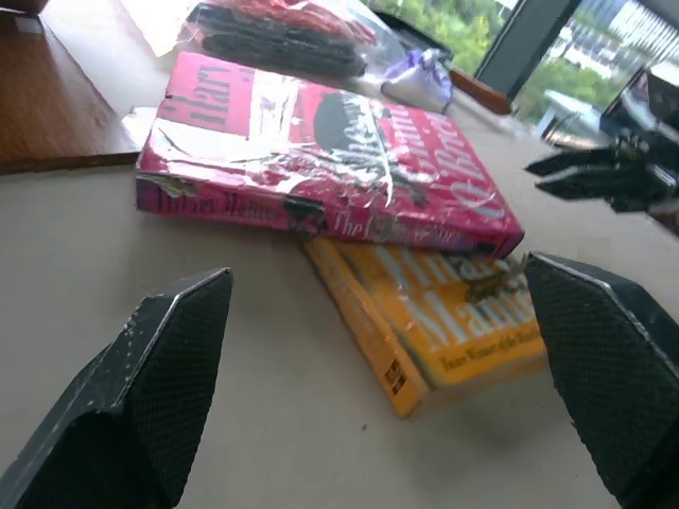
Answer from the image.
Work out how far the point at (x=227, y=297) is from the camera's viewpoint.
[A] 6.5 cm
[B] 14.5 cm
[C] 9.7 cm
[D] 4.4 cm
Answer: C
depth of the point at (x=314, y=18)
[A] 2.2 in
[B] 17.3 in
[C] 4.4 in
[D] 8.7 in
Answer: B
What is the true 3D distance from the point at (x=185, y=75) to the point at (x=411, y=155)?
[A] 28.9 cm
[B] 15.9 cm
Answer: B
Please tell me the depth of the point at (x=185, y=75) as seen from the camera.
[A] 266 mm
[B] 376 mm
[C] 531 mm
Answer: A
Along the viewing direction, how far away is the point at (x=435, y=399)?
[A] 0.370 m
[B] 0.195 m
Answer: B
